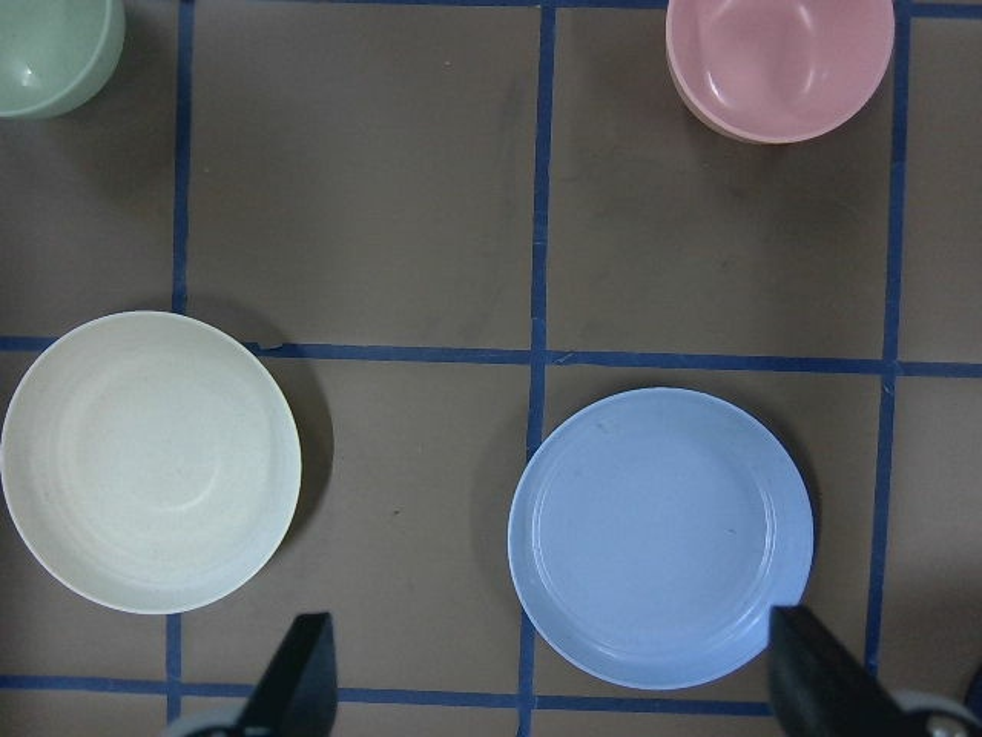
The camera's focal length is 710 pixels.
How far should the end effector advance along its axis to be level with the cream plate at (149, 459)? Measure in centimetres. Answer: 32.8 cm.
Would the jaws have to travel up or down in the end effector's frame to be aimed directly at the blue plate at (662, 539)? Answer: Move down.
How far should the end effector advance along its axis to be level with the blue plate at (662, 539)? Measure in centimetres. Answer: 32.2 cm.
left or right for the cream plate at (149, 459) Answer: Left, that's it.
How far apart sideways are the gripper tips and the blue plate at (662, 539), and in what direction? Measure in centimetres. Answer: 10.2 cm right, roughly.
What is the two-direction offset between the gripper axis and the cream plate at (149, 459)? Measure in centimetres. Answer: It's 25.0 cm left and 4.2 cm down.
